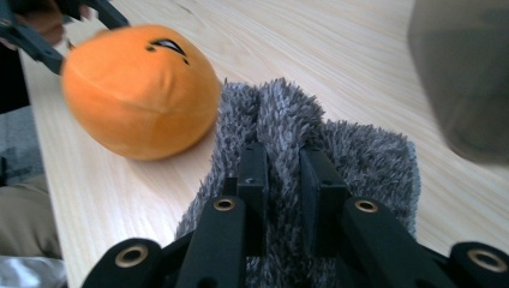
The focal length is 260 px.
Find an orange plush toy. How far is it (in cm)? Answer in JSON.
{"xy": [142, 87], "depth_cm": 17.8}
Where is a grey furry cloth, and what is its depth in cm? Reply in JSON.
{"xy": [270, 115], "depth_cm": 9.4}
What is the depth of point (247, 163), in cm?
8.2
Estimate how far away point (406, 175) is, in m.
0.10
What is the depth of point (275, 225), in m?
0.08
